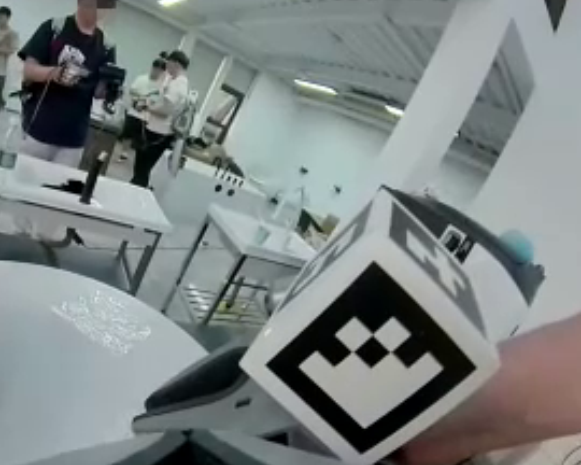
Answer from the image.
[request] Work out how far pixel (89, 5) is from the camera's viewpoint. (in m)
[reply] 1.192
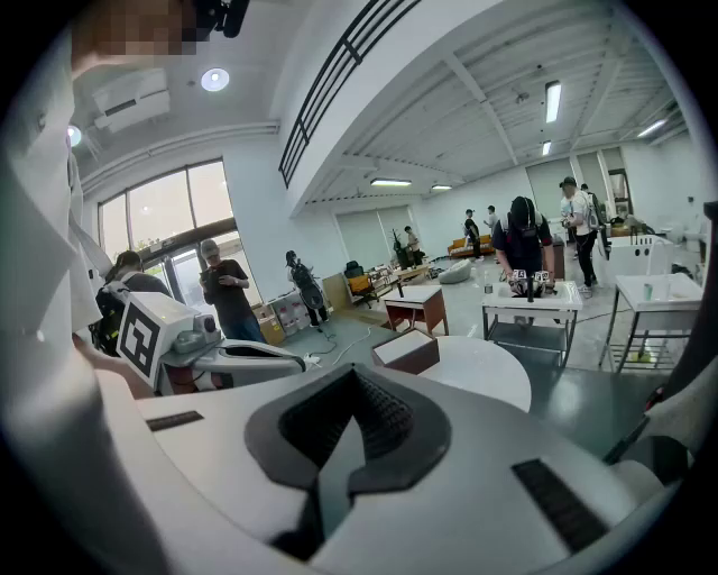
[request] Work out how far pixel (414, 320) is from the camera's viewpoint. (in m)
[reply] 1.966
